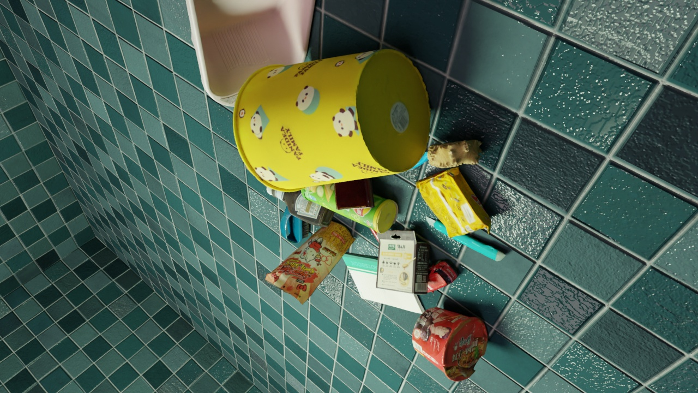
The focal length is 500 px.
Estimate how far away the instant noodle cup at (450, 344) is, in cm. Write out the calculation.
Edges: (412, 341), (487, 341)
Actual span across the line of sight ≈ 16.1 cm
Span in the image = 487 - 412 = 75 px
Depth = focal length × actual span / span in the image = 500 × 16.1 / 75 = 107.3 cm
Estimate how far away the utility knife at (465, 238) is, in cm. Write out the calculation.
Edges: (426, 219), (503, 258)
Actual span across the line of sight ≈ 16.1 cm
Span in the image = √((503 - 426)² + (258 - 219)²) = 86 px
Depth = focal length × actual span / span in the image = 500 × 16.1 / 86 = 93.6 cm
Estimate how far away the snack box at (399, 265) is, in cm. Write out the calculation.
Edges: (404, 230), (404, 292)
Actual span across the line of sight ≈ 12.9 cm
Span in the image = 292 - 230 = 62 px
Depth = focal length × actual span / span in the image = 500 × 12.9 / 62 = 104.0 cm
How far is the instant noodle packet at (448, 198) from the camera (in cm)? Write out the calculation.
Edges: (449, 168), (489, 232)
Actual span across the line of sight ≈ 13.1 cm
Span in the image = √((489 - 449)² + (232 - 168)²) = 75 px
Depth = focal length × actual span / span in the image = 500 × 13.1 / 75 = 87.3 cm
